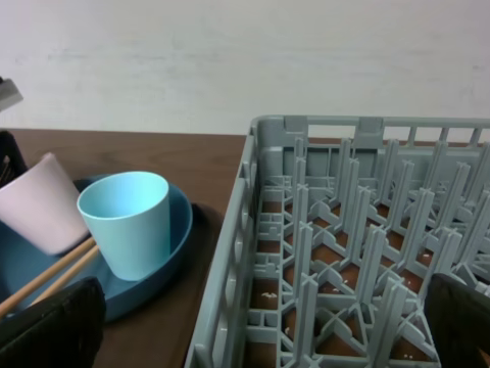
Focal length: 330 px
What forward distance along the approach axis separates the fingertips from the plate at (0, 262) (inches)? Approx. 7.0 in.
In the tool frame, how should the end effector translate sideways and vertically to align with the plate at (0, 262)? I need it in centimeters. The sideways and vertical offset from the gripper's axis to the plate at (0, 262) is 24.5 cm to the left and 12.7 cm down.
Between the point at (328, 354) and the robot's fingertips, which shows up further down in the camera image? In the camera image, the point at (328, 354) appears further down.
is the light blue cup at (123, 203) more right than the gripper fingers No
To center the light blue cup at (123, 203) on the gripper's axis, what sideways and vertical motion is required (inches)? To center the light blue cup at (123, 203) on the tool axis, the gripper moves 5.1 in to the left and 3.1 in down.
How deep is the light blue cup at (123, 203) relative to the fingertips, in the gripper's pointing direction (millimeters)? Around 206 mm forward.
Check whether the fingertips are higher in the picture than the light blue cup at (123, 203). No.
